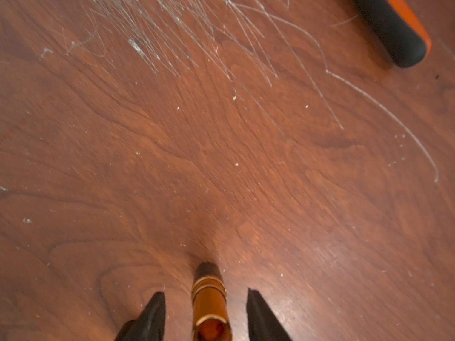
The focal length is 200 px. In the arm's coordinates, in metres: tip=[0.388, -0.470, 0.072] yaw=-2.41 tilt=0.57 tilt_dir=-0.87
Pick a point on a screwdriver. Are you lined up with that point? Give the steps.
Screwdriver: pixel (394, 24)
Where the gripper would land: (207, 269)
Gap right in the picture ≈ 0.133 m
Gap up in the picture ≈ 0.159 m
Picture right, in the arm's axes = (cos(yaw), sin(yaw)) = (cos(-2.41), sin(-2.41)) = (-0.744, -0.668)
Picture up, in the arm's axes = (-sin(yaw), cos(yaw)) = (0.668, -0.744)
Move = gap right * picture right + gap up * picture up = 0.133 * (-0.744, -0.668) + 0.159 * (0.668, -0.744) = (0.007, -0.207) m
New position = tip + move = (0.388, -0.470) + (0.007, -0.207) = (0.395, -0.677) m
Length of the move = sqrt(0.007^2 + (-0.207)^2) = 0.207 m
Lined up (within 0.02 m)? 0.207 >= 0.02, so no
